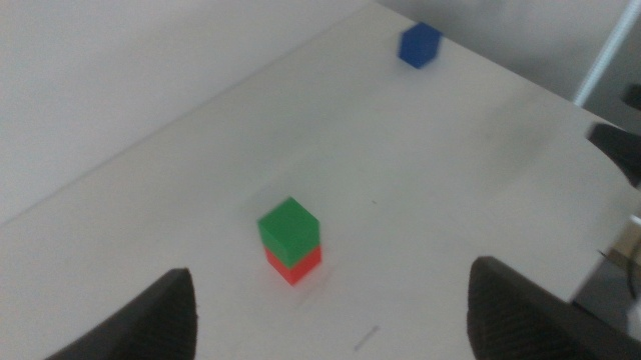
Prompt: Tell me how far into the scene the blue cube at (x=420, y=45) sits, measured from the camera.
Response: about 76.2 cm

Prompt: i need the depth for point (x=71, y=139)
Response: about 64.3 cm

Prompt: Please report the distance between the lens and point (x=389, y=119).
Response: about 72.7 cm

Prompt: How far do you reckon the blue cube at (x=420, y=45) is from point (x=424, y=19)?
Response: about 37.6 cm

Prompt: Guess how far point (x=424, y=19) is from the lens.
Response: about 109.2 cm

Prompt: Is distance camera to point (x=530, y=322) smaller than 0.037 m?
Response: no

